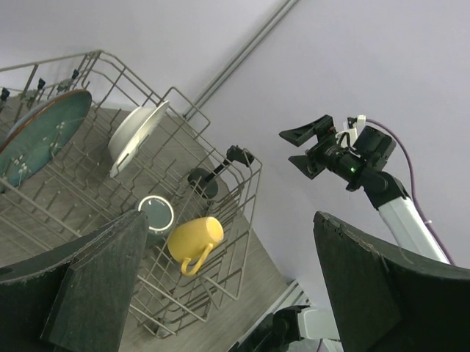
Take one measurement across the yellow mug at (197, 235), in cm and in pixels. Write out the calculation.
Real size ≈ 11.6 cm
Edges: (178, 260), (212, 217)
Size in the image = √((212 - 178)² + (260 - 217)²) = 55 px
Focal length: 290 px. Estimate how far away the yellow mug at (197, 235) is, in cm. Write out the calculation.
Distance from the camera = focal length · real size / size in the image = 290 · 11.6 / 55 = 61.2 cm
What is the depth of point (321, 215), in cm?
13.7
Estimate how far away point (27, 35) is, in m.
0.569
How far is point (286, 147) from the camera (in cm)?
93.6
